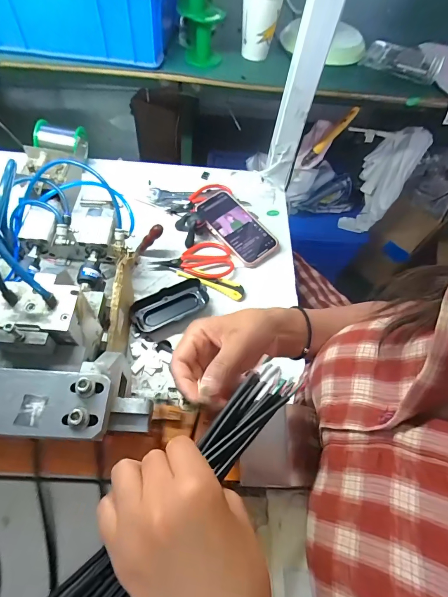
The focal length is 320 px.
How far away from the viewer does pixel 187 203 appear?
573 millimetres

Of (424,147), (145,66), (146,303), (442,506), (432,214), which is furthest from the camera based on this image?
(432,214)

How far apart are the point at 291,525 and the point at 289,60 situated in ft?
2.312

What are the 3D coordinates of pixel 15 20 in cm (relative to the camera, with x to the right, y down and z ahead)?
(-34.0, -45.3, 48.5)

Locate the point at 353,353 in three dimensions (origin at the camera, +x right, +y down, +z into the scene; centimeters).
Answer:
(10.6, 4.4, 27.5)

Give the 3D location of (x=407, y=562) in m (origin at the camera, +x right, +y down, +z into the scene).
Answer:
(0.094, 0.136, 0.179)

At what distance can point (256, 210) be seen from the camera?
0.590 meters

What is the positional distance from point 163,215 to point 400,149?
66.3 centimetres

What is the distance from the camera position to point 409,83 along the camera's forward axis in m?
0.588

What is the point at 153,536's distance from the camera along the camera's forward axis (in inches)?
6.59

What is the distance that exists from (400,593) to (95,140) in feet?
5.688

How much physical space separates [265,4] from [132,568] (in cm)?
73.0

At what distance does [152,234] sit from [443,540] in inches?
17.19

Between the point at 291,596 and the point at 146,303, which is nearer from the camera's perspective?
the point at 291,596

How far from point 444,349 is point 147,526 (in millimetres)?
191

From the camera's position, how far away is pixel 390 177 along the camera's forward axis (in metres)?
0.886

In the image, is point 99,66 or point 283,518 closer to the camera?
point 283,518

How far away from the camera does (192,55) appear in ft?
1.876

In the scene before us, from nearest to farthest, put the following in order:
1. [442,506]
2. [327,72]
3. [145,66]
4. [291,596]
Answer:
[442,506] → [291,596] → [145,66] → [327,72]

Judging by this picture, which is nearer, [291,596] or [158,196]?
[291,596]

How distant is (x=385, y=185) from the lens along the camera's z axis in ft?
2.975

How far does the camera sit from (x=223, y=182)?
0.612 meters

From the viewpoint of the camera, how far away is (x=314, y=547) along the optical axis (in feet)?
0.732
